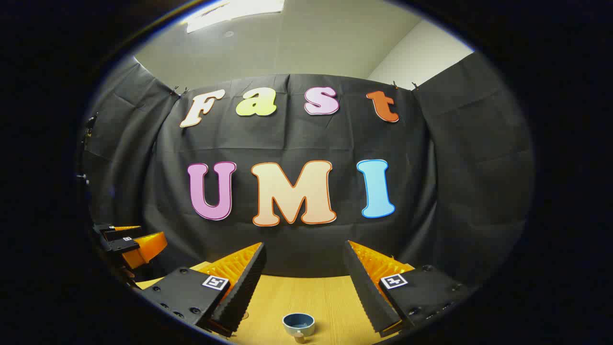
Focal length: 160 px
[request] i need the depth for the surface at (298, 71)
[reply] About 1.519 m.
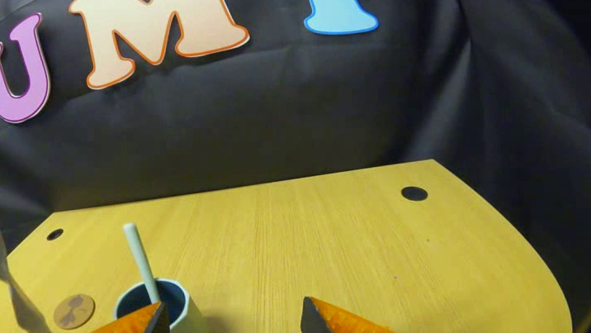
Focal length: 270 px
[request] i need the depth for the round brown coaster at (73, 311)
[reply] About 0.229 m.
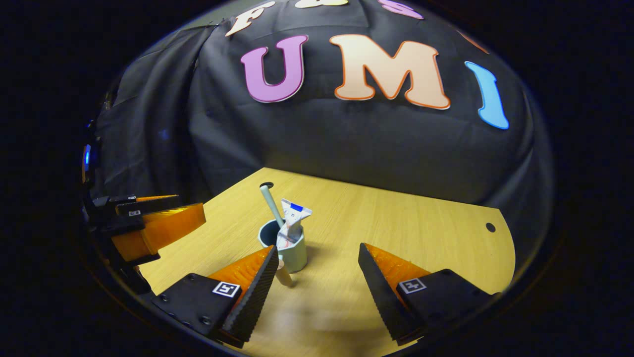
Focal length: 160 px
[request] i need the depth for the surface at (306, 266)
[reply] About 0.340 m.
